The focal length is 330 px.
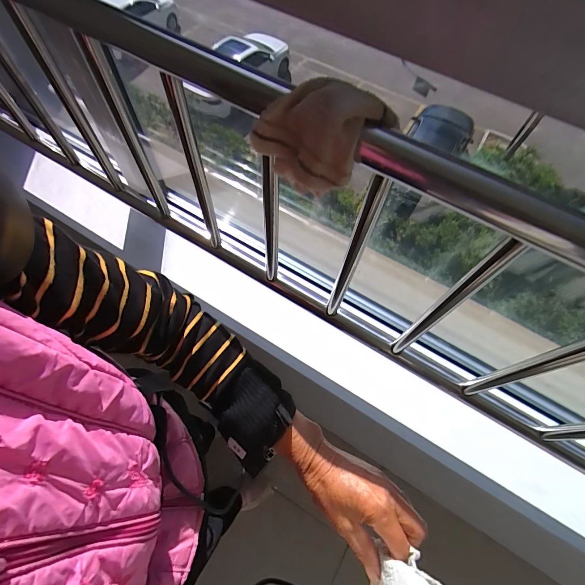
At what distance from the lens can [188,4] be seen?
395 millimetres

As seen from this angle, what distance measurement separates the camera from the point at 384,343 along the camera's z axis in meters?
0.578

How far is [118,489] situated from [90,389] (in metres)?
0.070

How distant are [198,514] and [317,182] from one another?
1.212 feet

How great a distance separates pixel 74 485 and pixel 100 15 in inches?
16.45

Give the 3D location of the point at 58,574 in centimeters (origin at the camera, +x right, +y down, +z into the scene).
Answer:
(-12.2, 14.7, 17.4)

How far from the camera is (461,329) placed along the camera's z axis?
0.658 meters

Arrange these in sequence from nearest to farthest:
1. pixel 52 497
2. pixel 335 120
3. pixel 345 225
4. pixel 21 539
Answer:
pixel 21 539, pixel 52 497, pixel 335 120, pixel 345 225

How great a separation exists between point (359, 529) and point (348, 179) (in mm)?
326

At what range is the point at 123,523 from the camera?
22.0 cm

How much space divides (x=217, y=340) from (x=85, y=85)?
61.3cm

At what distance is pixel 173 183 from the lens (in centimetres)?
81.8

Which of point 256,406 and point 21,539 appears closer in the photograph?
point 21,539

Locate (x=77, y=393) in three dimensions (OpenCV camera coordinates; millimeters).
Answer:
(-132, 62, 203)

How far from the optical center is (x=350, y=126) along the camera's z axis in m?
0.266

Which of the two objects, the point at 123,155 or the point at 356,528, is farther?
the point at 123,155

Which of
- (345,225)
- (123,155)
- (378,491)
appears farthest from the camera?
(123,155)

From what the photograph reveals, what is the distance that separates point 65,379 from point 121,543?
116mm

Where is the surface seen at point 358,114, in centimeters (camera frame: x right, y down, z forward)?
(5.3, -14.3, 26.8)

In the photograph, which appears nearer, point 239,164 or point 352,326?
point 352,326

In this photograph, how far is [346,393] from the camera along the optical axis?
652 mm

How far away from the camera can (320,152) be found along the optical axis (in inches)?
11.08

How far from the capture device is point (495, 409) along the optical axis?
54.3 centimetres
